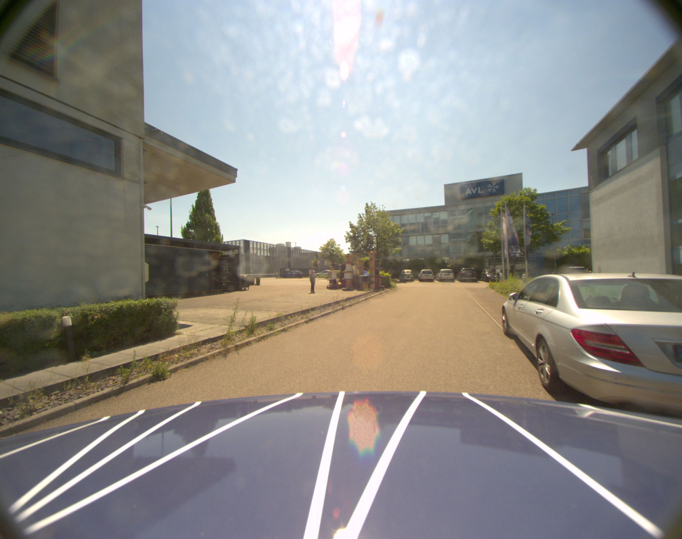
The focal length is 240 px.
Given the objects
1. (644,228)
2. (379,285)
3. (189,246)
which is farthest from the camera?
(379,285)

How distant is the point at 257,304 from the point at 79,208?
7.35 meters

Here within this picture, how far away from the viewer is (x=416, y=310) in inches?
395

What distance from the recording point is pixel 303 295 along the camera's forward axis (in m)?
15.5

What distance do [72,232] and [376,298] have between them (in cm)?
1290

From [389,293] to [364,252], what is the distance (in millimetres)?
13173

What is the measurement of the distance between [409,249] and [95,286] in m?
37.6

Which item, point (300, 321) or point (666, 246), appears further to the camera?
point (666, 246)

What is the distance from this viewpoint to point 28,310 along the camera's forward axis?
14.0 ft

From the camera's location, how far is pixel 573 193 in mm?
31274

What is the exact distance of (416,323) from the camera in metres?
7.68

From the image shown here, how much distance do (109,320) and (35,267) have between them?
166 centimetres

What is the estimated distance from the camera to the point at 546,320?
3.21 m

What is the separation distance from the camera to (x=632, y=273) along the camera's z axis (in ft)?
36.7

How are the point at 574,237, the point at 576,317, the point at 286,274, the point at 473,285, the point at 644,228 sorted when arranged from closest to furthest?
1. the point at 576,317
2. the point at 644,228
3. the point at 473,285
4. the point at 574,237
5. the point at 286,274

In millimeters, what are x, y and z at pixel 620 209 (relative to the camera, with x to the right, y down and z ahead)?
(13822, -3090, 11898)

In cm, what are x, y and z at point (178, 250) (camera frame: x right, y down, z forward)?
(-995, -134, 1454)

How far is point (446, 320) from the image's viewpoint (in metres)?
7.98

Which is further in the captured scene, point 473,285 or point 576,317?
point 473,285

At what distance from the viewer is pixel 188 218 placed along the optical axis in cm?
2102

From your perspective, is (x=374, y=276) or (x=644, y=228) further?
(x=374, y=276)

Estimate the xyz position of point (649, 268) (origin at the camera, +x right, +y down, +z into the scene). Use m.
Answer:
(13.04, -0.14, 10.18)

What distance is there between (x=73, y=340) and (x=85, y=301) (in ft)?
4.51
